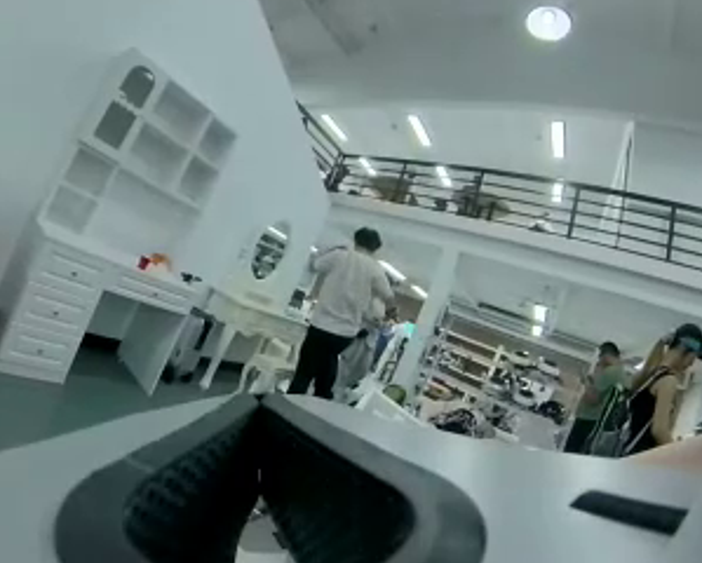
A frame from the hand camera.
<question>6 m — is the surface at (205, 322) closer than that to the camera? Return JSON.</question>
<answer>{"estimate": true}</answer>
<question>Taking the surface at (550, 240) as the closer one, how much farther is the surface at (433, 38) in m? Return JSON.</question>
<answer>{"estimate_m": 1.14}</answer>
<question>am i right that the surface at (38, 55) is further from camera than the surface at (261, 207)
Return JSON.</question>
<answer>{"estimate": false}</answer>
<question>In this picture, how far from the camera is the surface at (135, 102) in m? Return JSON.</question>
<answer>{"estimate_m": 1.58}</answer>
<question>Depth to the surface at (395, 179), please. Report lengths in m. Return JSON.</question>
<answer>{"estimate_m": 6.10}</answer>
